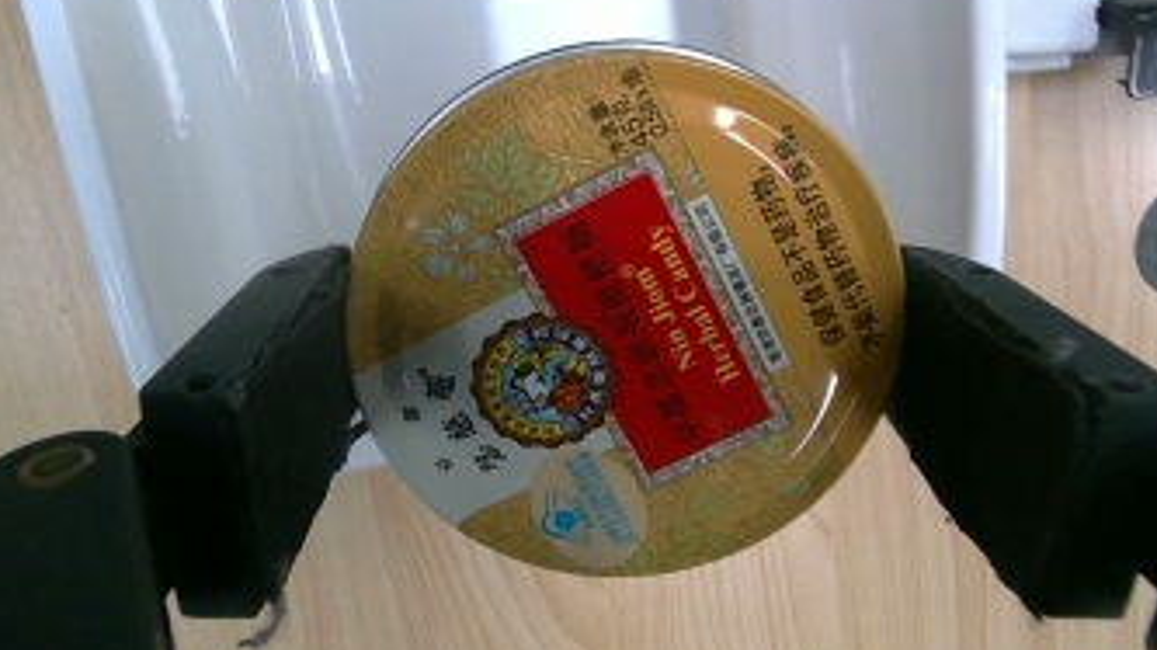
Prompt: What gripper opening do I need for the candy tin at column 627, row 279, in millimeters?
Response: 65 mm

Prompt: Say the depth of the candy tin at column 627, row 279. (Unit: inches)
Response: 3.4 in

